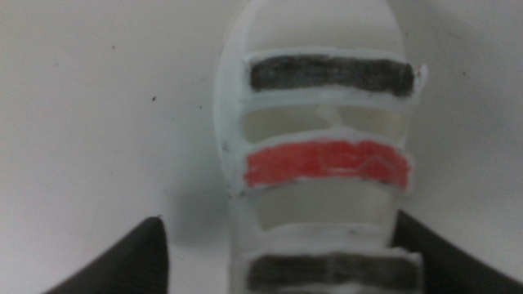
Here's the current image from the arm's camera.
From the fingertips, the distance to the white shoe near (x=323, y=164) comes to 4.2 centimetres.
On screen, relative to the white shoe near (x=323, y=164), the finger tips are lower.
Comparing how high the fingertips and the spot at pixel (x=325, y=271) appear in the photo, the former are higher.
